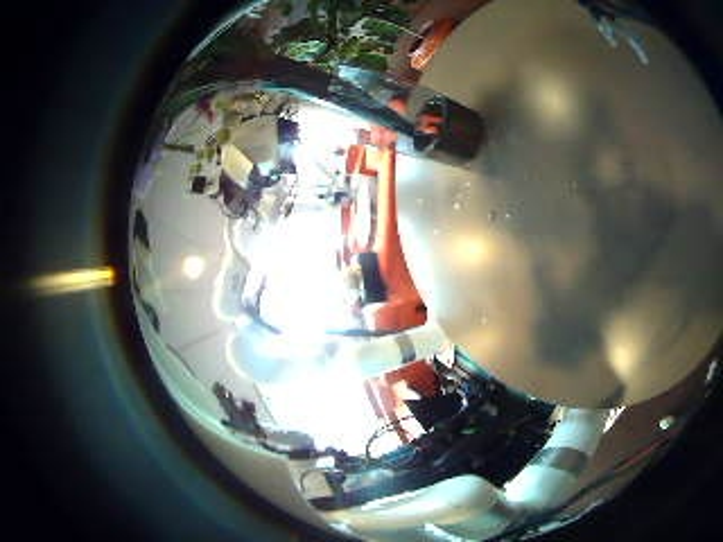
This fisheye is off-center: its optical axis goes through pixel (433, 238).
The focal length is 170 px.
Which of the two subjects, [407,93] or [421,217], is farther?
[421,217]

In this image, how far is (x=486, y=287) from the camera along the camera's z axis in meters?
0.272

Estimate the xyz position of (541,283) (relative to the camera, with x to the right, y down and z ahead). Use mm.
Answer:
(141, 59, 196)

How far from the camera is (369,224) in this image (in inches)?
76.43

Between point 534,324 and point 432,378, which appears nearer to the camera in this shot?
point 534,324

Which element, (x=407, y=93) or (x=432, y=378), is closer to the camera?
(x=407, y=93)

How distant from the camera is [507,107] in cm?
21.8

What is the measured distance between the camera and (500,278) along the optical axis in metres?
0.251

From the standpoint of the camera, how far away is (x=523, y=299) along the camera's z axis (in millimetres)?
217

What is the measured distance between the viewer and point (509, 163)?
0.754ft

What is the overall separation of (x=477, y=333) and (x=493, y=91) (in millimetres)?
447

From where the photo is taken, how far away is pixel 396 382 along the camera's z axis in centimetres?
143.5

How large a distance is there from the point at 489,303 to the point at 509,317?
0.139 feet

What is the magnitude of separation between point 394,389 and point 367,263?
151.2cm

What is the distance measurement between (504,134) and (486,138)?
0.037m

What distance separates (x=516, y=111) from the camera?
20.7 cm

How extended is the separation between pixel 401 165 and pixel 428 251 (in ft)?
1.046

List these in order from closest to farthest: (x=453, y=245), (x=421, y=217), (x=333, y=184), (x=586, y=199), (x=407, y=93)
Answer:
(x=586, y=199), (x=407, y=93), (x=453, y=245), (x=421, y=217), (x=333, y=184)

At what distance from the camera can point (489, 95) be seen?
24.2 centimetres

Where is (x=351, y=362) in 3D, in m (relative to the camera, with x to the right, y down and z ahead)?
(-0.197, 0.293, 0.319)

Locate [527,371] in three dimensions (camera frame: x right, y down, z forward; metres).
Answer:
(0.144, 0.206, 0.197)

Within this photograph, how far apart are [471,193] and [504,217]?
8.5cm

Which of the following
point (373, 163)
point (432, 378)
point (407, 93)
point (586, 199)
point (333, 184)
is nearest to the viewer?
point (586, 199)
